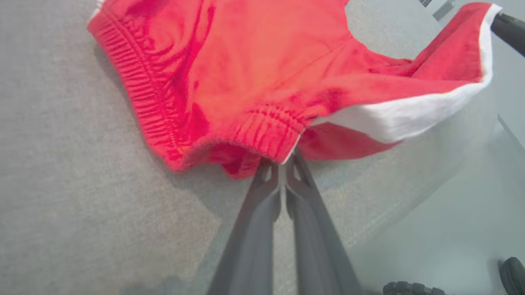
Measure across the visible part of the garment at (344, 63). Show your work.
Real span: about 26.2 cm
Opposite edges: (114, 66), (491, 62)
Span in the image = sqrt((491 - 114)^2 + (66 - 62)^2) = 377 px
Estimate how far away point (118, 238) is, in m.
0.124
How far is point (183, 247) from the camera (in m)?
0.140
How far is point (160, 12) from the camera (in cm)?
16.9
